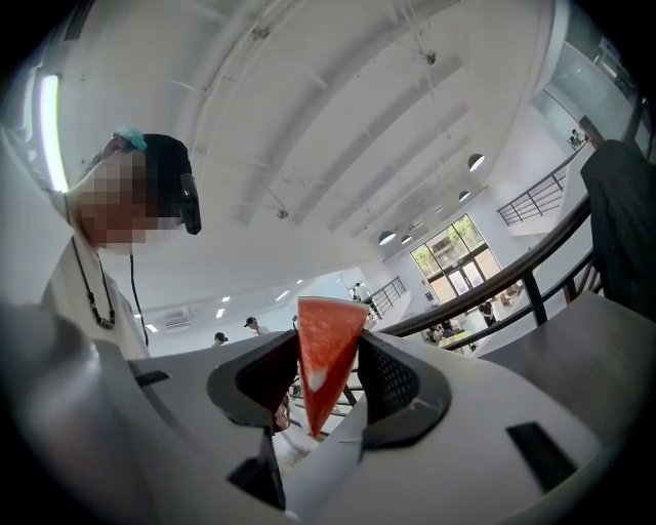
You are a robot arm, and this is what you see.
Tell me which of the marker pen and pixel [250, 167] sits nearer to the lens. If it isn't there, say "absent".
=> absent
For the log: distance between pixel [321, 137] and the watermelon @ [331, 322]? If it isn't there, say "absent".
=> Approx. 3.02 meters.
